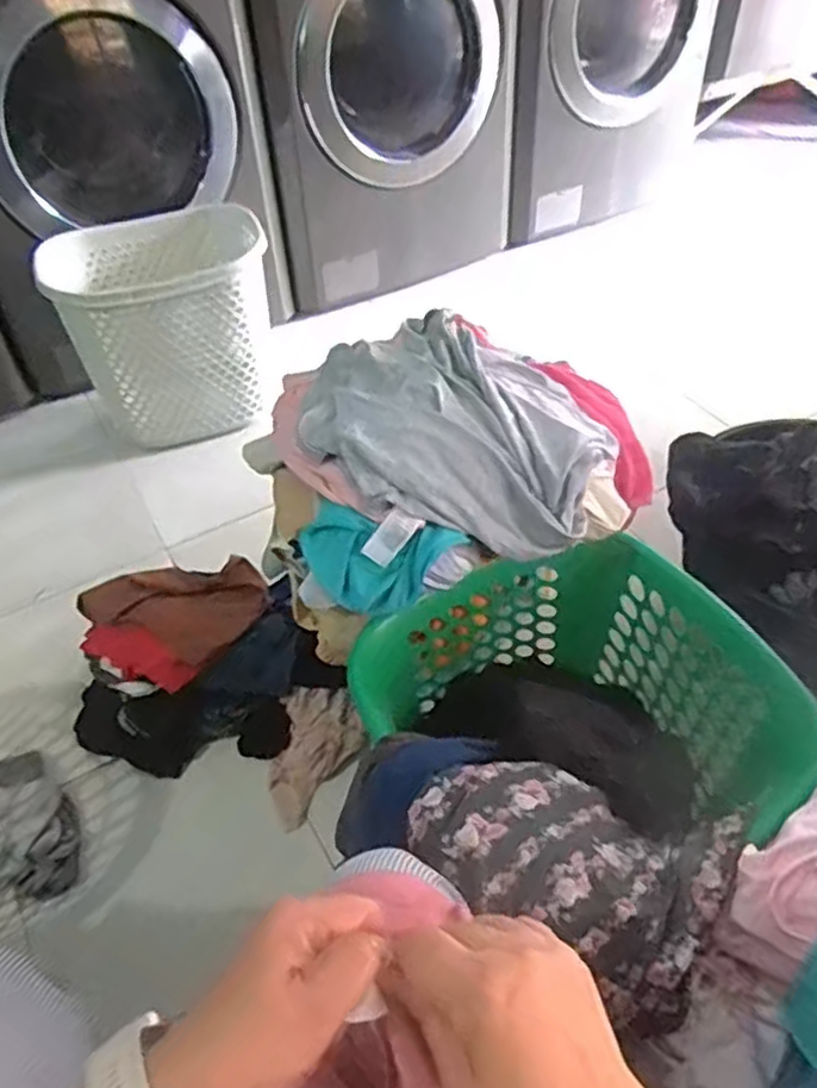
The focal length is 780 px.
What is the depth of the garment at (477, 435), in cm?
86.5
